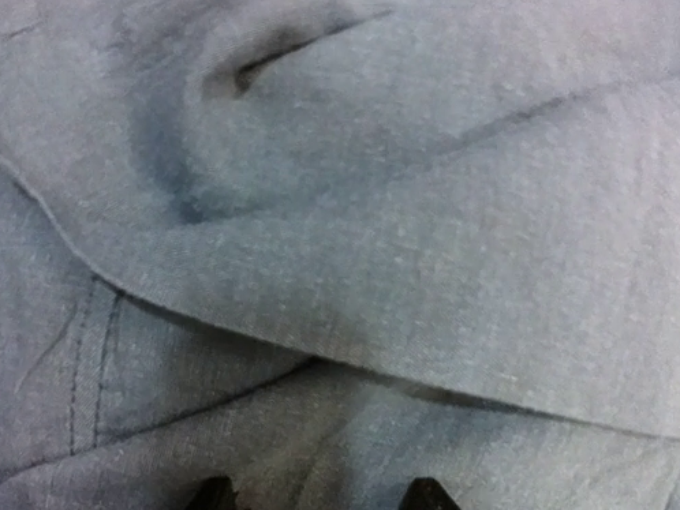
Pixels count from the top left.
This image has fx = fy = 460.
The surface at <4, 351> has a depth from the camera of 4 in.
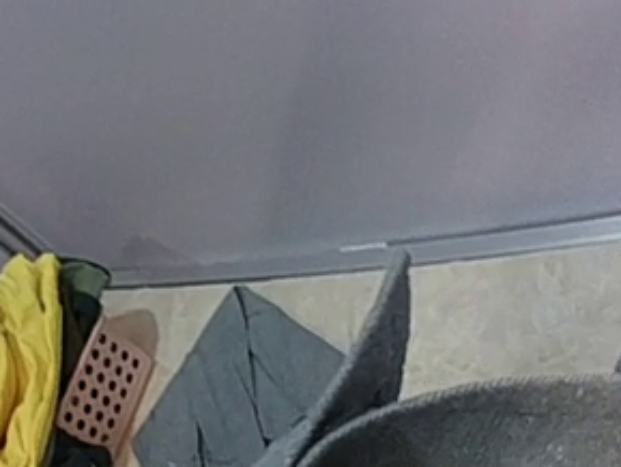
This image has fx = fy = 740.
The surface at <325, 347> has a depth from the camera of 22 in.
